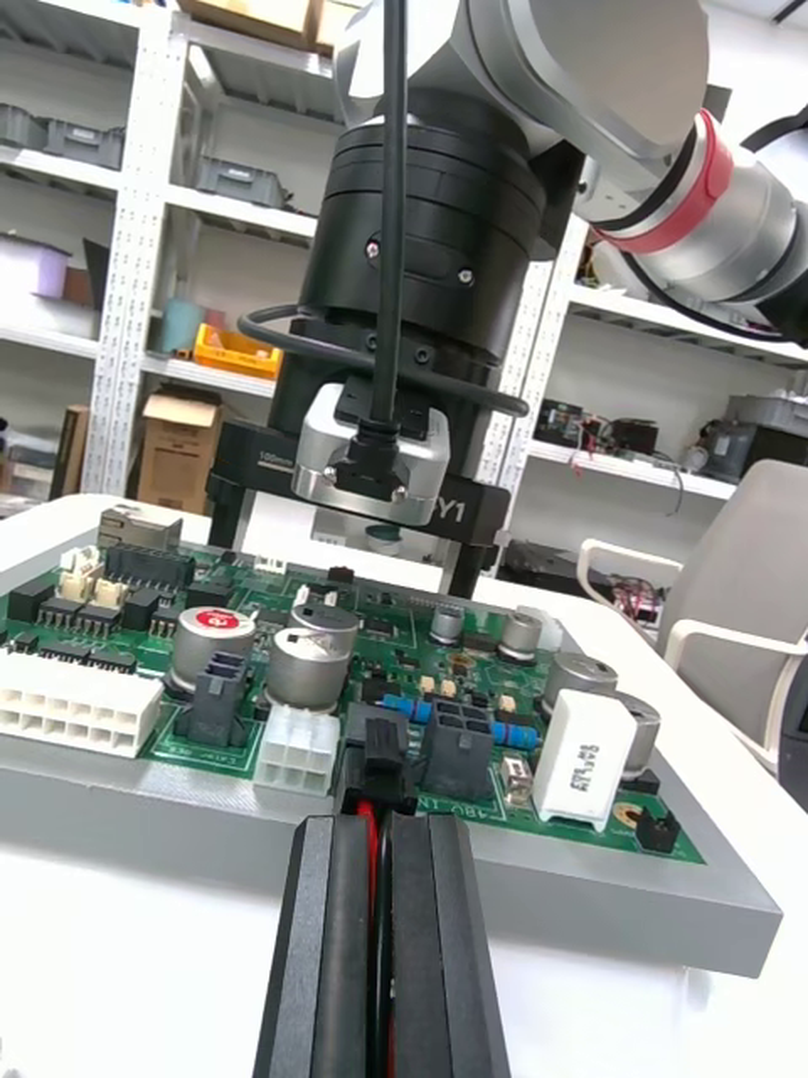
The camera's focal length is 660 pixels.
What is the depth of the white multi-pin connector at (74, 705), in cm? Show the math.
Actual span: about 1.6 cm
Opposite edges: (67, 747), (82, 668)
Span in pixels = sqrt((82 - 67)^2 + (747 - 668)^2) = 80 px
Depth = focal length * actual span / span in pixels = 660 * 1.6 / 80 = 13.2 cm
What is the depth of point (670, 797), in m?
0.16
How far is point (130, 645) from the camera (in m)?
0.17
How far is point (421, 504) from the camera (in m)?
0.18
